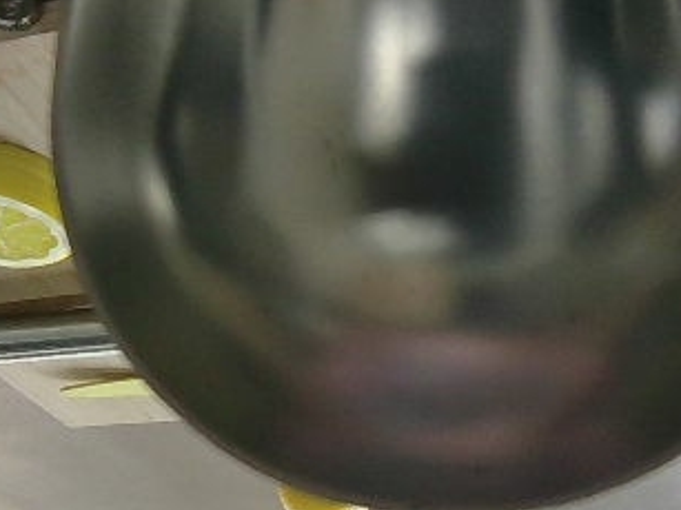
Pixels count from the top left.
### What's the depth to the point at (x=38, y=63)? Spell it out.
Fourteen inches

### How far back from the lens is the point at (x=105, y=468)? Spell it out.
Thirty-one inches

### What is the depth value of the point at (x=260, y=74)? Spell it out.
Four inches

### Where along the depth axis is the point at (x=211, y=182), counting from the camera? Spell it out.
Four inches

